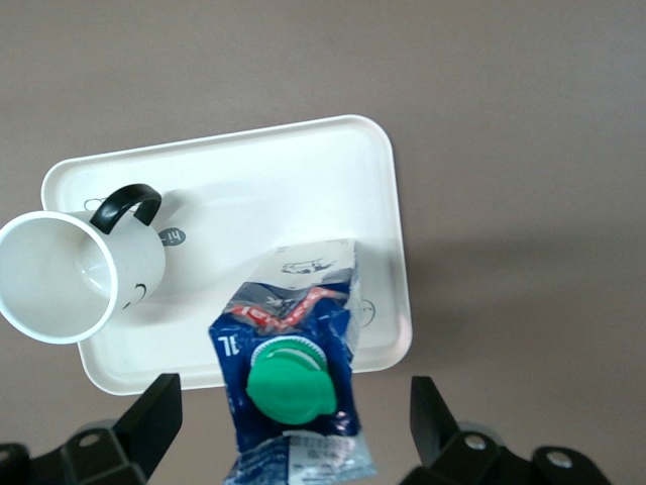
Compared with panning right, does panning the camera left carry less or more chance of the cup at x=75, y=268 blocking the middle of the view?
More.
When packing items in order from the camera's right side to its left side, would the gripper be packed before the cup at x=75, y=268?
Yes.
